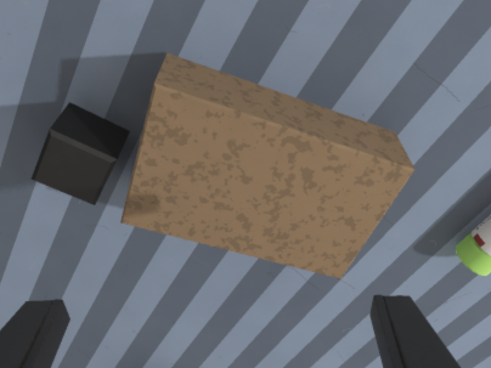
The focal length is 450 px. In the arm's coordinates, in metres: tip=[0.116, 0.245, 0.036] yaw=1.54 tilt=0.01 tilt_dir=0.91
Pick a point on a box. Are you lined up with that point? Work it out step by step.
Box: pixel (260, 170)
Going straight down, the gripper lands at: (227, 187)
Error right in the picture ≈ 0.011 m
Error up in the picture ≈ 0.006 m
Picture right, in the arm's axes = (cos(yaw), sin(yaw)) = (cos(1.54), sin(1.54)) = (0.031, 1.000)
Picture up, in the arm's axes = (-sin(yaw), cos(yaw)) = (-1.000, 0.031)
Move = error right · picture right + error up · picture up = 0.011 · (0.031, 1.000) + 0.006 · (-1.000, 0.031) = (-0.006, 0.011) m
Target = tip + move = (0.116, 0.245) + (-0.006, 0.011) = (0.110, 0.256) m
Distance to move = √((-0.006)² + 0.011²) = 0.013 m
Lined up (within 0.02 m)? 0.013 < 0.02, so yes
